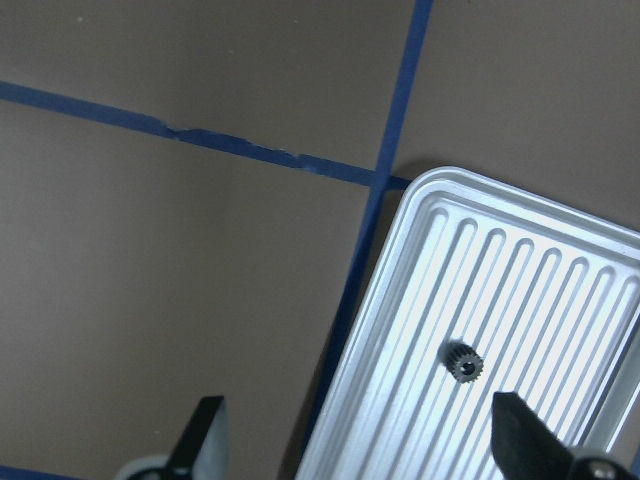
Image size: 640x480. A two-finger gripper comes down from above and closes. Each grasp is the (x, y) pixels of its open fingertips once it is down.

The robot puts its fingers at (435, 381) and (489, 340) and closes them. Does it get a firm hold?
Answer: Yes

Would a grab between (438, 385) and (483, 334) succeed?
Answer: Yes

